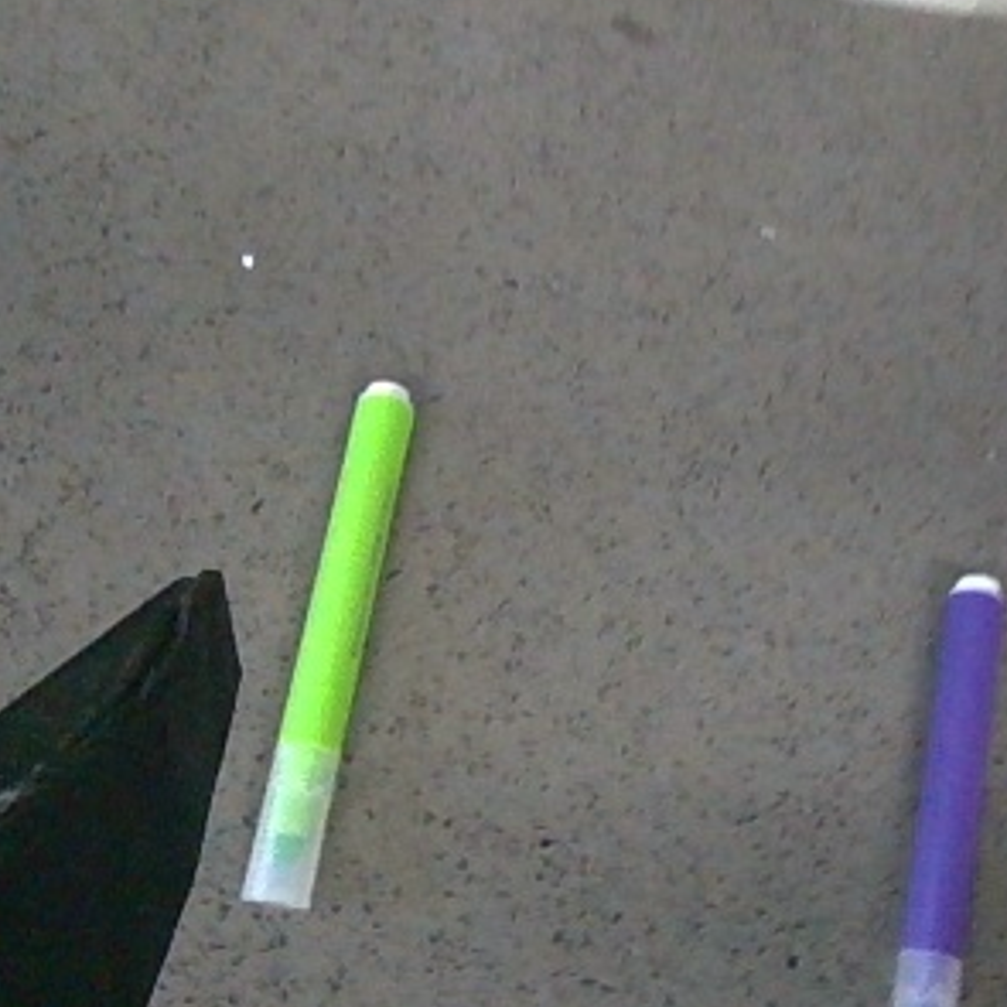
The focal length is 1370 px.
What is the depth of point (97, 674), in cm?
8.4
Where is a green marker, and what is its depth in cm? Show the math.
Position in the image: (325, 670)
Opposite edges: (275, 901), (387, 384)
Size in the image = sqrt((387 - 275)^2 + (901 - 384)^2) = 529 px
Physical size: about 13.3 cm
Depth = focal length * physical size / size in the image = 1370 * 13.3 / 529 = 34.4 cm
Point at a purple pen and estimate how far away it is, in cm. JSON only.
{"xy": [947, 824], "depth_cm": 34.3}
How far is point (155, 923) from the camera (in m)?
0.09
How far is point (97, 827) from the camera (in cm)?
7.9
